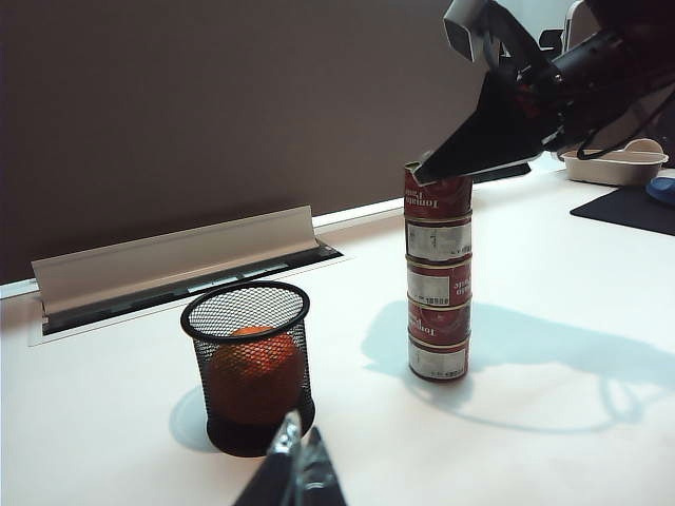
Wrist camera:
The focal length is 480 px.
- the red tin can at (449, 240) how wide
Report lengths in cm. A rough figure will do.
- 3 cm.
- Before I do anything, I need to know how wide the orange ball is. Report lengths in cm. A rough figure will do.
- 7 cm.
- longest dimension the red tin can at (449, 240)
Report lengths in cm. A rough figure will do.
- 5 cm.
